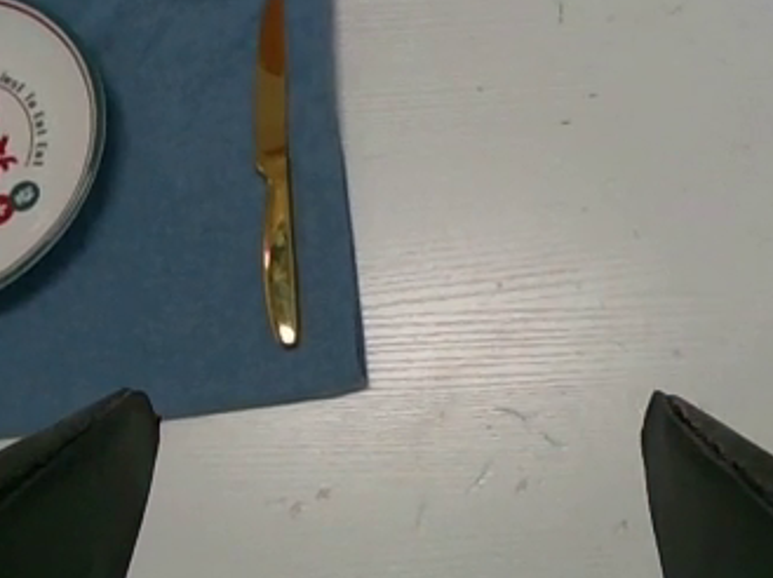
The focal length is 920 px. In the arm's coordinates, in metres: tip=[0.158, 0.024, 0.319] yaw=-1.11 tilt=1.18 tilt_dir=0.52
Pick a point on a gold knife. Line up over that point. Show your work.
Gold knife: at (280, 278)
Going straight down, the gripper lands at: (498, 531)
Error right in the image ≈ -0.114 m
Error up in the image ≈ 0.130 m
Image right, in the arm's axes = (cos(yaw), sin(yaw)) = (cos(-1.11), sin(-1.11)) = (0.445, -0.896)
Image up, in the arm's axes = (-sin(yaw), cos(yaw)) = (0.896, 0.445)
Move = error right * image right + error up * image up = -0.114 * (0.445, -0.896) + 0.130 * (0.896, 0.445) = (0.066, 0.160) m
Goal = tip + move = (0.158, 0.024) + (0.066, 0.160) = (0.224, 0.184) m
Distance to move = sqrt(0.066^2 + 0.160^2) = 0.173 m
Lined up before moving (within 0.02 m)? 0.173 >= 0.02, so no
